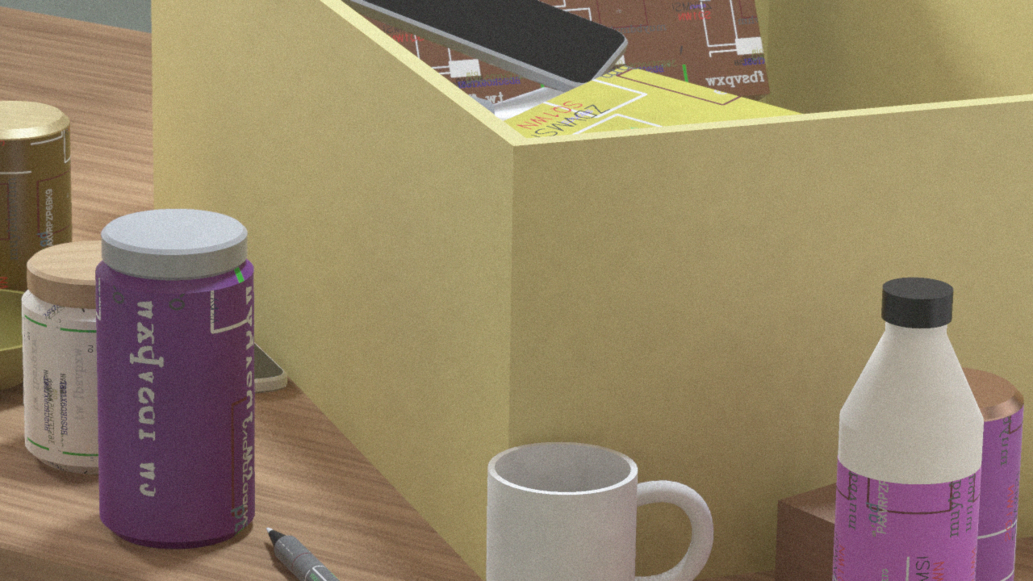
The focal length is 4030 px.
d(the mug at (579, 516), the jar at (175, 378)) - 0.22 m
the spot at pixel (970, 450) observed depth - 1.70 m
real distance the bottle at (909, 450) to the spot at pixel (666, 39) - 0.68 m
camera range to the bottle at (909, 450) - 1.69 m
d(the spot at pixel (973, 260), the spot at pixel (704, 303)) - 0.14 m
